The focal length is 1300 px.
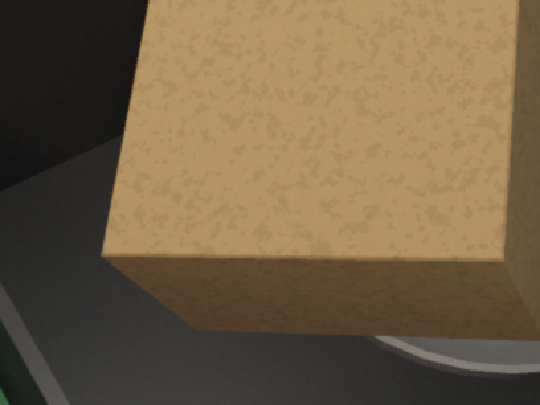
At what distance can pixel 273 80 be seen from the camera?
1.367ft

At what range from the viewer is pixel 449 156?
386 millimetres

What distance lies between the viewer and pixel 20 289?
20.96 inches

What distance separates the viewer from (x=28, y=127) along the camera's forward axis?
1.751 feet

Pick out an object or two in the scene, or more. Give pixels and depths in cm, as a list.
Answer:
- box (346,123): 40.2 cm

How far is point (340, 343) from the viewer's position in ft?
1.72
